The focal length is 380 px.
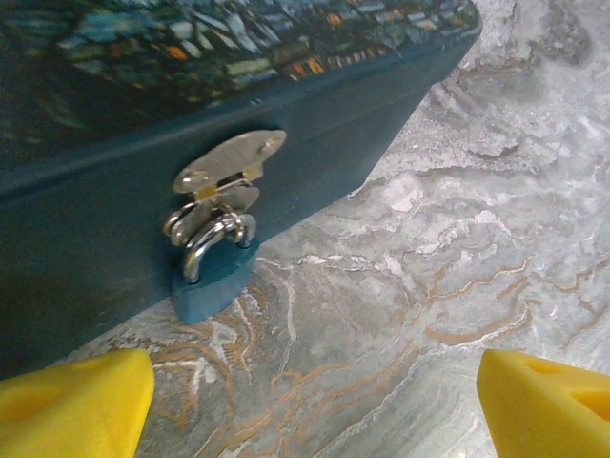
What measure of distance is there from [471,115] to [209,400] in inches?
7.63

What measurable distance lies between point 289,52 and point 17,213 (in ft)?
0.169

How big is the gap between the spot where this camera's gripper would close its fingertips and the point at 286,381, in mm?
24

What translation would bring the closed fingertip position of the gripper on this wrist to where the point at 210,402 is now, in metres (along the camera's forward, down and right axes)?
(0.011, 0.013, -0.029)

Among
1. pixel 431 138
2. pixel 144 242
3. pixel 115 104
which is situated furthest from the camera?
pixel 431 138

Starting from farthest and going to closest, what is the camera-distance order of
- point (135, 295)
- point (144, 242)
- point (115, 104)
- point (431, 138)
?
point (431, 138), point (135, 295), point (144, 242), point (115, 104)

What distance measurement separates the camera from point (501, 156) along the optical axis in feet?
0.655

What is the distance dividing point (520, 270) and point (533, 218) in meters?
0.035

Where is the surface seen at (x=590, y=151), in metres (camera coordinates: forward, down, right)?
(0.229, -0.049, 0.174)

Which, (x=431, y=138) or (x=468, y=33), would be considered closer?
(x=468, y=33)

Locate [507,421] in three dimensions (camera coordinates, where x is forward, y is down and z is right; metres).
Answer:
(0.080, 0.041, 0.043)

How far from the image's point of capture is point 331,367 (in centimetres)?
11.9

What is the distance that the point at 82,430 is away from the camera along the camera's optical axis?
6.7 cm

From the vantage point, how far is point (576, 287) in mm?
169

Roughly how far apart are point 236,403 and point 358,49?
9.7cm

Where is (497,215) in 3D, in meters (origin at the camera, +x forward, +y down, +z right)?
(0.176, -0.007, 0.088)

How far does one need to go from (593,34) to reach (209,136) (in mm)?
402

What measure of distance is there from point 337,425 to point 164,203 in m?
0.084

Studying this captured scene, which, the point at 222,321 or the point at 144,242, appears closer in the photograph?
the point at 144,242

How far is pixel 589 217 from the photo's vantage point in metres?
0.197

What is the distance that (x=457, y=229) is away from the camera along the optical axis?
0.538ft

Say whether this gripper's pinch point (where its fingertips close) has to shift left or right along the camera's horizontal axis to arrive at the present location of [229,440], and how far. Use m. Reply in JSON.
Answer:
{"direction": "left", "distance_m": 0.023}

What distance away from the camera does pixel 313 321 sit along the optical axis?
124 millimetres

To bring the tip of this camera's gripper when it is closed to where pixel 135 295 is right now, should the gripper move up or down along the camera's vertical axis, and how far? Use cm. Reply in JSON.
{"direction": "up", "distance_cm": 1.8}

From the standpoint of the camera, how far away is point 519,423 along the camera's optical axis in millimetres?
75

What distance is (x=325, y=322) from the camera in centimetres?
12.5

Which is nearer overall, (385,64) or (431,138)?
(385,64)
